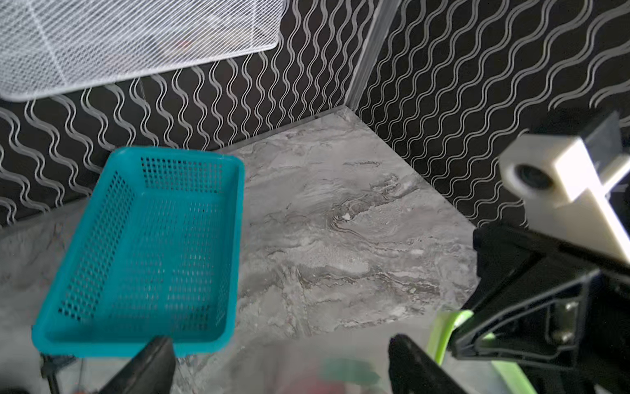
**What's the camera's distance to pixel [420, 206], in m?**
Somewhere near 0.778 m.

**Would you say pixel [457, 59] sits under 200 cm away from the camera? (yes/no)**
yes

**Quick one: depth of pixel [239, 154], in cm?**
About 72.1 cm from the camera.

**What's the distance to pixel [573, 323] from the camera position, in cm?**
18.1 cm from the camera.

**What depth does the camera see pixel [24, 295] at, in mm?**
Close to 415 mm.

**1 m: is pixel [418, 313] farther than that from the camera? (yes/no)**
no

